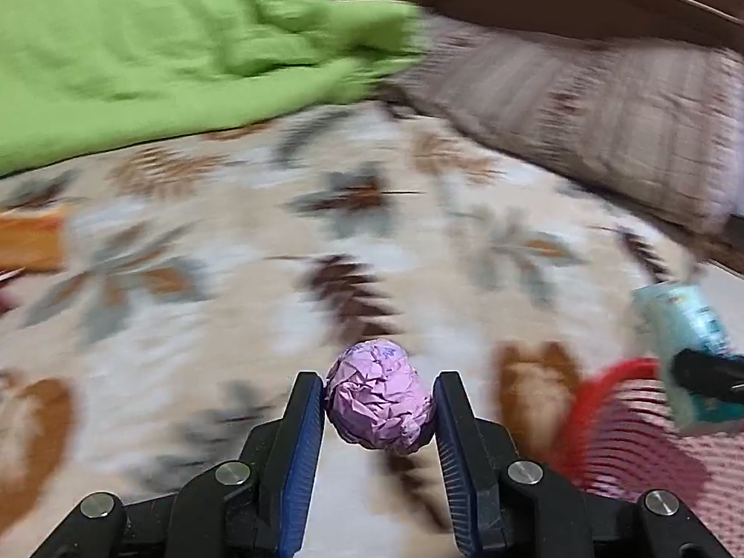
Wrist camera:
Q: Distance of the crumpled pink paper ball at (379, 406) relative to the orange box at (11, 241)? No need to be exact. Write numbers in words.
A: fourteen inches
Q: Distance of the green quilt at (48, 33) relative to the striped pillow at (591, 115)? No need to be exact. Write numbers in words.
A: thirty-one inches
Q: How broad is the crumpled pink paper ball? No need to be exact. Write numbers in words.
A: one inch
